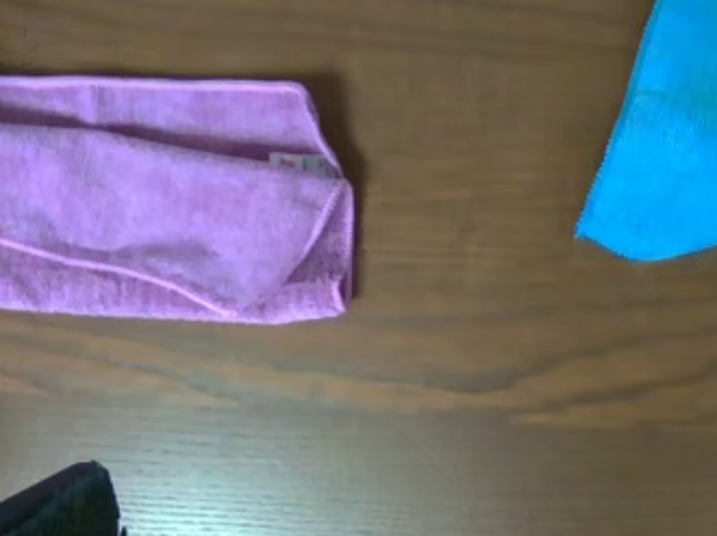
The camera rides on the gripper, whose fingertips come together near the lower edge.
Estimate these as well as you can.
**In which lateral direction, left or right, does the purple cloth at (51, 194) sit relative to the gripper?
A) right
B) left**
B) left

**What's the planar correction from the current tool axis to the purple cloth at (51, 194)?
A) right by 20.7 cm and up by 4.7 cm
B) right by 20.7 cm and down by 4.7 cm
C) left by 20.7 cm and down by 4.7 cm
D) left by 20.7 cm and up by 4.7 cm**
C) left by 20.7 cm and down by 4.7 cm

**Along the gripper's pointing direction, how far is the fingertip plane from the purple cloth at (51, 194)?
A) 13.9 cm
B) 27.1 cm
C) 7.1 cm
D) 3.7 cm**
B) 27.1 cm

